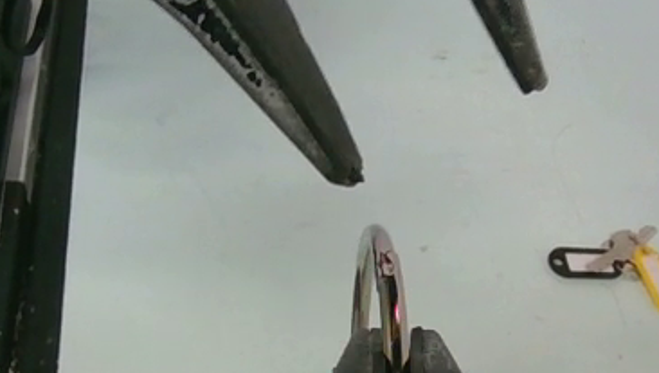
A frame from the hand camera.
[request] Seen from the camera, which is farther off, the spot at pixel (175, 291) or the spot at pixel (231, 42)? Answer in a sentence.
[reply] Of the two, the spot at pixel (175, 291) and the spot at pixel (231, 42), the farther is the spot at pixel (175, 291).
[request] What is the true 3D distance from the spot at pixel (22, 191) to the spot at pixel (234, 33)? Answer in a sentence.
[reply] The distance of the spot at pixel (22, 191) from the spot at pixel (234, 33) is about 34.0 centimetres.
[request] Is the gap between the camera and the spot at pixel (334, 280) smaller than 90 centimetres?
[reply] Yes
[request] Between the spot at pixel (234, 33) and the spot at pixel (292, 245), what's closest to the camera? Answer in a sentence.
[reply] Between the spot at pixel (234, 33) and the spot at pixel (292, 245), the one more in the foreground is the spot at pixel (234, 33).
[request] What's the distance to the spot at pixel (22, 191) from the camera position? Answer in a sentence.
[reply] From the viewpoint of this photo, the spot at pixel (22, 191) is 43.0 centimetres away.
